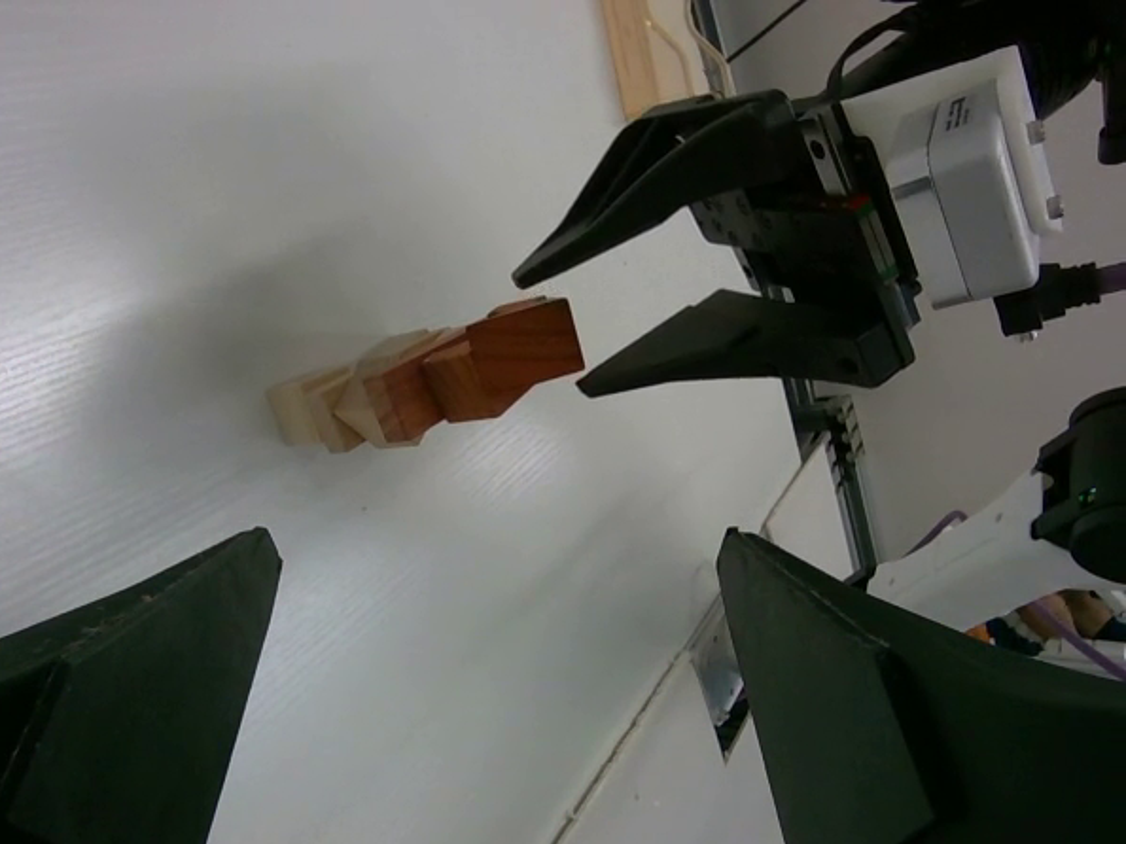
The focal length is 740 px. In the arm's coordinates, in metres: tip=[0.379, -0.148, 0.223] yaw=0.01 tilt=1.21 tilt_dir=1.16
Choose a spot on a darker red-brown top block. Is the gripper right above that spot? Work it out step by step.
Darker red-brown top block: pixel (517, 352)
Going straight down, the gripper lands at: (109, 562)
Offset right in the image ~ 0.100 m
Offset up in the image ~ 0.080 m
Image right, in the arm's axes = (cos(yaw), sin(yaw)) = (cos(0.01), sin(0.01)) = (1.000, 0.010)
Image up, in the arm's axes = (-sin(yaw), cos(yaw)) = (-0.010, 1.000)
Move = offset right * image right + offset up * image up = 0.100 * (1.000, 0.010) + 0.080 * (-0.010, 1.000) = (0.099, 0.081) m
Target = tip + move = (0.379, -0.148) + (0.099, 0.081) = (0.478, -0.067) m
Distance to move = sqrt(0.099**2 + 0.081**2) = 0.128 m
Lined up (within 0.02 m)? 0.128 >= 0.02, so no
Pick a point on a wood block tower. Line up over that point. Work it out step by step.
Wood block tower: pixel (422, 388)
Going straight down, the gripper lands at: (109, 562)
Offset right in the image ~ 0.086 m
Offset up in the image ~ 0.070 m
Image right, in the arm's axes = (cos(yaw), sin(yaw)) = (cos(0.01), sin(0.01)) = (1.000, 0.010)
Image up, in the arm's axes = (-sin(yaw), cos(yaw)) = (-0.010, 1.000)
Move = offset right * image right + offset up * image up = 0.086 * (1.000, 0.010) + 0.070 * (-0.010, 1.000) = (0.085, 0.071) m
Target = tip + move = (0.379, -0.148) + (0.085, 0.071) = (0.464, -0.077) m
Distance to move = sqrt(0.085**2 + 0.071**2) = 0.111 m
Lined up to begin with (within 0.02 m)? 0.111 >= 0.02, so no
